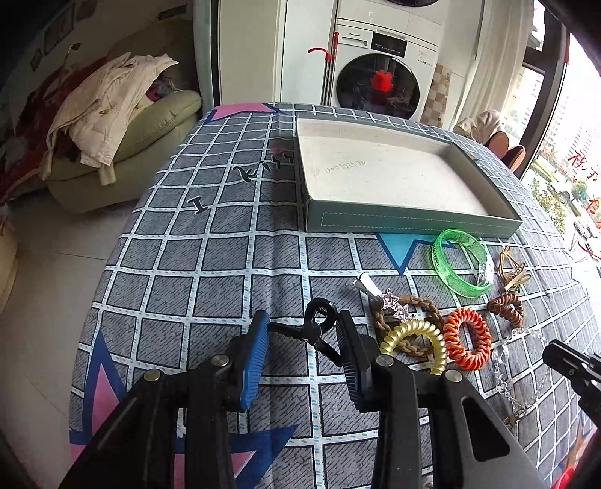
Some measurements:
In camera coordinates, point (438, 340) has a depth of 13.2cm.
When point (323, 393) and point (164, 286) are compared by camera distance, the farther is point (164, 286).
Looking through the camera, point (178, 189) is about 23.3cm away.
In terms of distance to the camera, between point (266, 433) and point (432, 313) the larger belongs to point (432, 313).
Measured from the camera, point (443, 292) is 17.1cm away.
